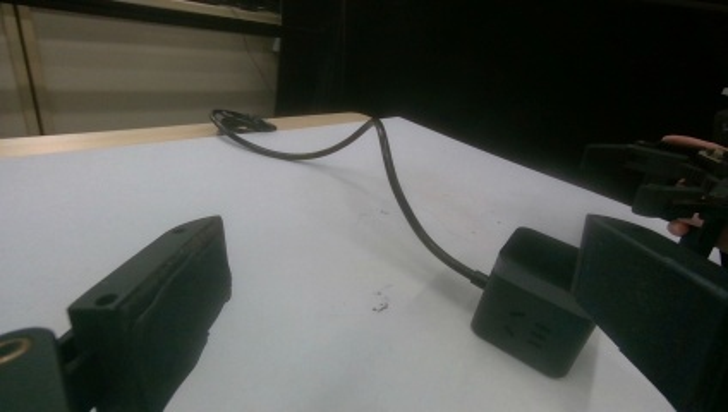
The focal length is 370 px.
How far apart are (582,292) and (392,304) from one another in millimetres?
164

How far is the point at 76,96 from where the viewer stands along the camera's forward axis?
121.8 centimetres

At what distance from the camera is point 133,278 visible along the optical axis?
0.204 ft

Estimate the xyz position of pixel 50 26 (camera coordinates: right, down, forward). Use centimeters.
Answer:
(-94.0, -53.9, 111.0)

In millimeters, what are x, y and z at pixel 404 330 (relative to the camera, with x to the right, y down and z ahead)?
(24, 75, 226)

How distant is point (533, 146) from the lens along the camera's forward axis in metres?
0.843

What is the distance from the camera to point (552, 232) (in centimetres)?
38.6

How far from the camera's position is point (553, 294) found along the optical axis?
19.7 cm

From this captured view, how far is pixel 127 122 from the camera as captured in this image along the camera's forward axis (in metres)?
1.345

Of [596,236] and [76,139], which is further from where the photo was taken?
[76,139]

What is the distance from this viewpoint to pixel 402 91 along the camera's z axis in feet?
3.904

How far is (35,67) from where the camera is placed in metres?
1.118

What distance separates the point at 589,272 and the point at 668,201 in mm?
241

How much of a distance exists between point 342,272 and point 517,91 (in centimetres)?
77.0

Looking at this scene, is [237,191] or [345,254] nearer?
[345,254]

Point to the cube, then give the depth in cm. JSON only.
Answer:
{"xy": [527, 313], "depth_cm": 20.8}

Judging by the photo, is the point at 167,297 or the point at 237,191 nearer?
the point at 167,297
